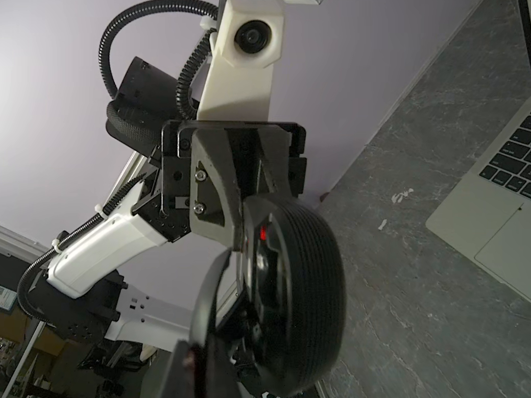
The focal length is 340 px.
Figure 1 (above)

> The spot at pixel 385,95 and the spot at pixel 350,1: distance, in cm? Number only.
19.7
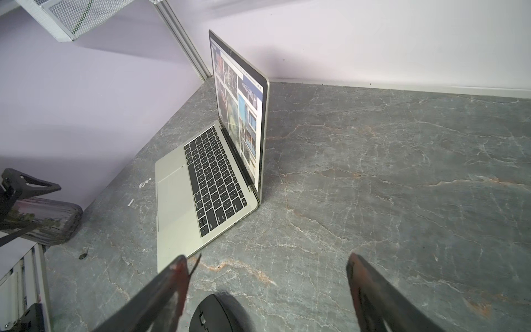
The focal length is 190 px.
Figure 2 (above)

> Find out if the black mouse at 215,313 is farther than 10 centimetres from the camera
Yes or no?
yes
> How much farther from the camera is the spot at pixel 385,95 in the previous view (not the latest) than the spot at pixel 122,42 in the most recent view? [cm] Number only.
20.4
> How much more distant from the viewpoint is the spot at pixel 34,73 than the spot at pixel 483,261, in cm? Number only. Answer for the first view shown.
10.7
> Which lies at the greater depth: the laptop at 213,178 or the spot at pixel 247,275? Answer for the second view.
laptop at 213,178
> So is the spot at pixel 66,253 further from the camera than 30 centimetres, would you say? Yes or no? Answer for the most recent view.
yes
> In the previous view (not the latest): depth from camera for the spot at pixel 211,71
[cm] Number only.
18.8
